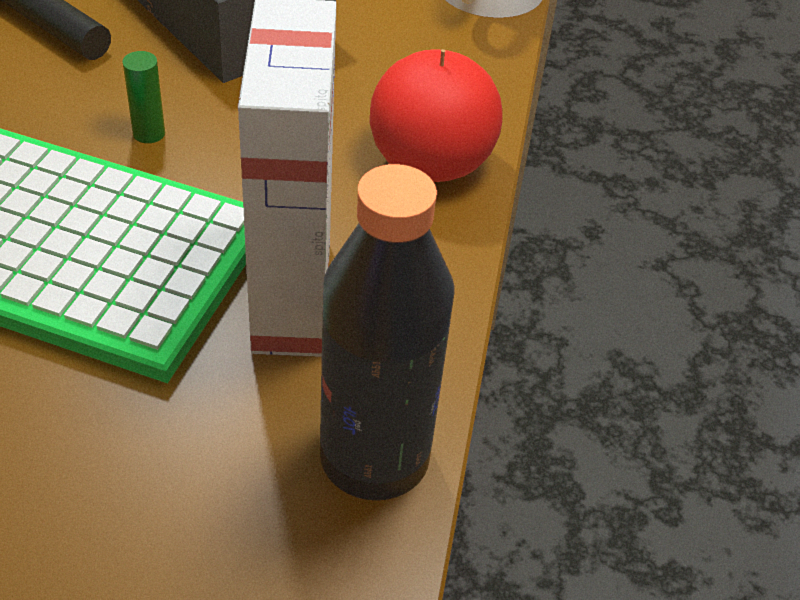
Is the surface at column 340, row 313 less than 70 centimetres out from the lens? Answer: yes
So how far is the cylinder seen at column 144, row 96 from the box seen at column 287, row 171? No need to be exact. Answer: It comes to 22 centimetres.
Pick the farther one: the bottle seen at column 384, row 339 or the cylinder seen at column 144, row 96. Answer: The cylinder.
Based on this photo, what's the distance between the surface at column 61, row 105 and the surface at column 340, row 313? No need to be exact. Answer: About 36 centimetres apart.
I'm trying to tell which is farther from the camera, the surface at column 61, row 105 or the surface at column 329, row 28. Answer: The surface at column 61, row 105, by depth.
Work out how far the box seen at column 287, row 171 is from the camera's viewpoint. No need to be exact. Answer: Estimated at 50 centimetres.
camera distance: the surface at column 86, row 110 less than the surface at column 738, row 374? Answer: yes
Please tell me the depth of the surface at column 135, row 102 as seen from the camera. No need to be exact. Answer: Roughly 68 centimetres from the viewpoint.
